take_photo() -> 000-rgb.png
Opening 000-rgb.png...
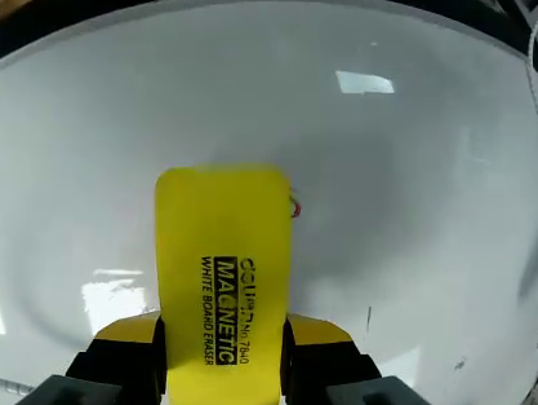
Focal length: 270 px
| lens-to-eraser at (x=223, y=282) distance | 3 inches. |
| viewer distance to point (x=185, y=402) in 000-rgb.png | 3 inches. |
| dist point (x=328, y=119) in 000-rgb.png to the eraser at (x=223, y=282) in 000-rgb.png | 5 inches. |
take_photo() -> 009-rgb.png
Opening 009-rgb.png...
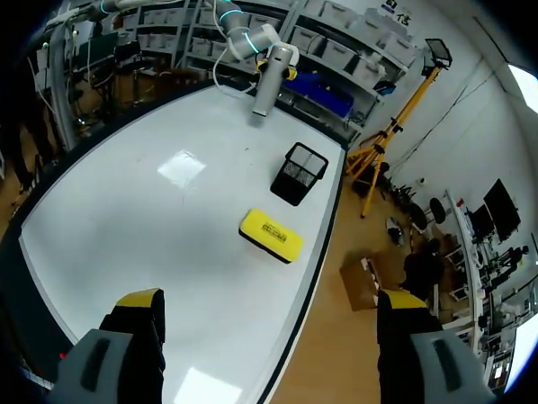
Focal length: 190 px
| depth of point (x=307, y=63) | 65 inches. |
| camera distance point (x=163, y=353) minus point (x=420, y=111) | -54 inches. |
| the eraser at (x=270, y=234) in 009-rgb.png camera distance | 12 inches. |
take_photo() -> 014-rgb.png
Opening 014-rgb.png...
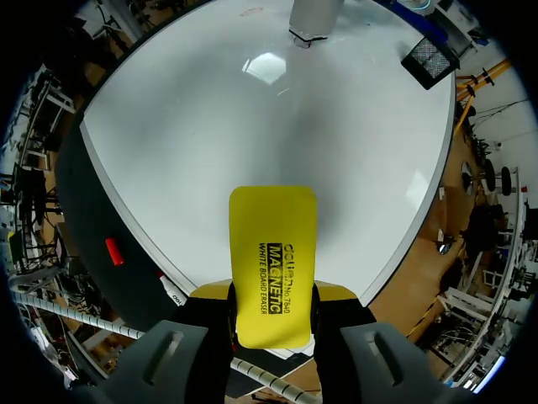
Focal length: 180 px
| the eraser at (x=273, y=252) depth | 4 inches. |
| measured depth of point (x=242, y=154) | 7 inches. |
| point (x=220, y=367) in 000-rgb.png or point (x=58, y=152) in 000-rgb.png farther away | Point (x=58, y=152) in 000-rgb.png. |
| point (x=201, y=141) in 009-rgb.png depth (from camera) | 17 inches. |
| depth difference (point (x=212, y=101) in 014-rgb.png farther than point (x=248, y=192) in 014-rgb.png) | 3 inches. |
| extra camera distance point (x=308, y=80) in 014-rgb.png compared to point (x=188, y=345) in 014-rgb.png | 5 inches. |
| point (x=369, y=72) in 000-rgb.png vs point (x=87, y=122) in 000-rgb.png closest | Point (x=87, y=122) in 000-rgb.png. |
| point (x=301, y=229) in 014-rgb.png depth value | 4 inches. |
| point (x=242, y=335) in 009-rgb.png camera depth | 9 inches. |
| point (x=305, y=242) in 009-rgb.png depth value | 14 inches. |
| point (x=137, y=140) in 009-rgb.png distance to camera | 15 inches. |
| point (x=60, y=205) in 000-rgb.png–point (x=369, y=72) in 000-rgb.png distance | 9 inches. |
